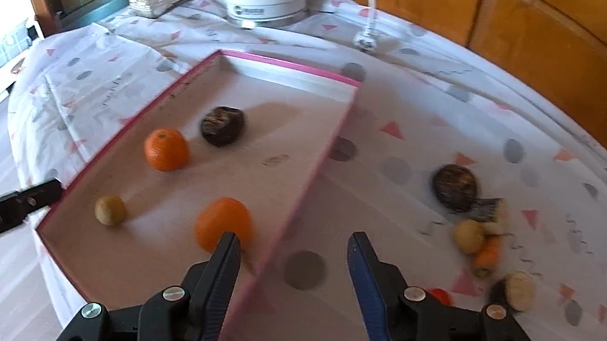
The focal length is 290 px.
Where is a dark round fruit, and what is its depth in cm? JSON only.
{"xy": [223, 125], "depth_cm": 25.6}
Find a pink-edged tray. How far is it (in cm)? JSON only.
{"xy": [295, 108], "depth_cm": 30.6}
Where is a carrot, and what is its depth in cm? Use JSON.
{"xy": [485, 263], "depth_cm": 18.5}
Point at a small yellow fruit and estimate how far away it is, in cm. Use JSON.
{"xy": [111, 212], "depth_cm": 20.1}
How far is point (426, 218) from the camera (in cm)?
22.9
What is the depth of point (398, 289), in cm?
7.8
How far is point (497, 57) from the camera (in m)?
0.352
